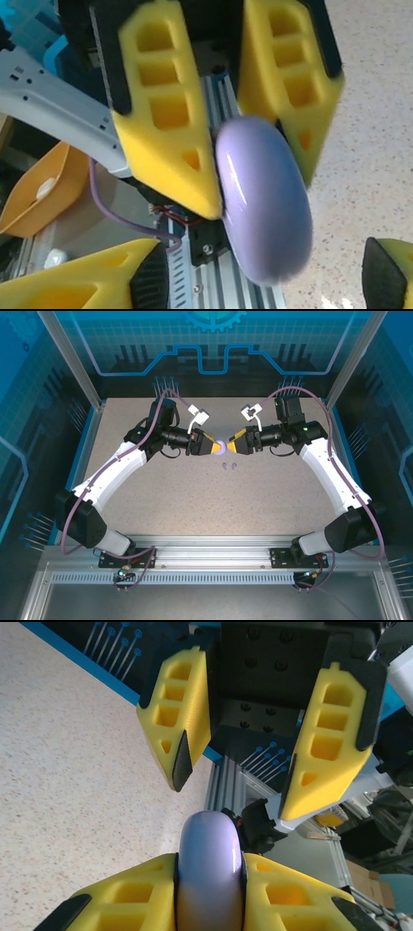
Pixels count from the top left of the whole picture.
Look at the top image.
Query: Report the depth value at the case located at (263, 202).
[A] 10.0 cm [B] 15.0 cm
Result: [A] 10.0 cm
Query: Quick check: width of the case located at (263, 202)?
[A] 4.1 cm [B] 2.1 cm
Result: [B] 2.1 cm
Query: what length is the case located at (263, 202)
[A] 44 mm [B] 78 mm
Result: [A] 44 mm
